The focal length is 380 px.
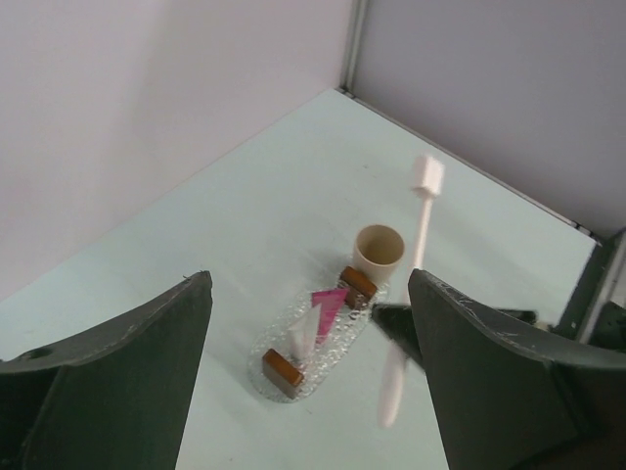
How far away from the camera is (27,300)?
0.593 metres

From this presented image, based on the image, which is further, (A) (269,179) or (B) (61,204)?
(A) (269,179)

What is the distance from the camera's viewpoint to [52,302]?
0.596m

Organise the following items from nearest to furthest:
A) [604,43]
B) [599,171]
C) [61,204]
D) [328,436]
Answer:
1. [328,436]
2. [61,204]
3. [604,43]
4. [599,171]

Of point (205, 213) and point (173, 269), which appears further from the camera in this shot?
point (205, 213)

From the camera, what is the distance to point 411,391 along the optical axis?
1.860 ft

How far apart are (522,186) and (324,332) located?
24.45 inches

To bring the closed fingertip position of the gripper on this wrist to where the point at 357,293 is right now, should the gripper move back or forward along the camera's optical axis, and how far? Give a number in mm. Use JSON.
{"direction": "forward", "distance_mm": 430}

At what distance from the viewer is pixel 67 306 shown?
1.948 ft

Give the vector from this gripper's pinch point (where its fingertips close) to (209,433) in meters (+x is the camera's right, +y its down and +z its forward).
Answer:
(-0.141, 0.243, 0.358)

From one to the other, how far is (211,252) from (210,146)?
217 millimetres

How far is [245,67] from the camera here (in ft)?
2.308

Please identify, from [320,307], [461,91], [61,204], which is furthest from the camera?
[461,91]

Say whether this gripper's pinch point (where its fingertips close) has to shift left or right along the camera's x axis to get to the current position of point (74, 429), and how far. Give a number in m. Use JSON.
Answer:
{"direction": "left", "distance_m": 0.039}

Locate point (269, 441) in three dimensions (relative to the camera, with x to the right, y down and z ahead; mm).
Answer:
(-63, 272, 510)

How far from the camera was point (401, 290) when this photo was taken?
668 millimetres

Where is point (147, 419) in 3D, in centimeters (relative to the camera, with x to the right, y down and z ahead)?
(-4.1, 4.4, 9.1)

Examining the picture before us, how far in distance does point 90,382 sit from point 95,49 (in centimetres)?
54.3

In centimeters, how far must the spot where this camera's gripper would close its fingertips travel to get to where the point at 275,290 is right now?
50.8

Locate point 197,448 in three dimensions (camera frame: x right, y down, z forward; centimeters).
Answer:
(-15.6, 27.5, 49.5)

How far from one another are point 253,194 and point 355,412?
1.461 feet

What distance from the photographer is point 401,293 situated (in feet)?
2.172

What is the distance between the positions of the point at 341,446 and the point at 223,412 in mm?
168

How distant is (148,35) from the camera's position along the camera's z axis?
0.522 m

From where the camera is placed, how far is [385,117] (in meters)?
0.996

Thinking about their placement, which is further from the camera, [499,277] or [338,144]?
[338,144]

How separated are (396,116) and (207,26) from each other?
0.543 meters
